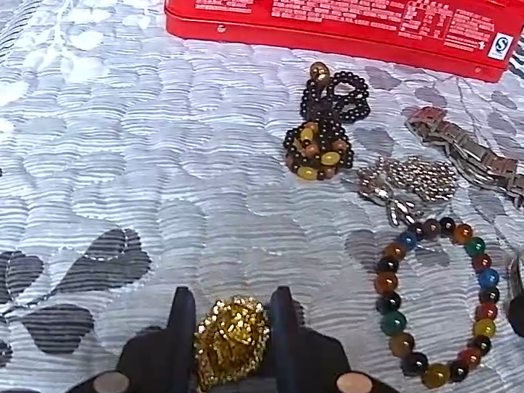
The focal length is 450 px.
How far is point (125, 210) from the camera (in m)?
0.158
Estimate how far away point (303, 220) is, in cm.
16.6
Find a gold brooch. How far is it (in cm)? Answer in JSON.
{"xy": [231, 338], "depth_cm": 11.5}
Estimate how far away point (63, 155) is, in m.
0.173
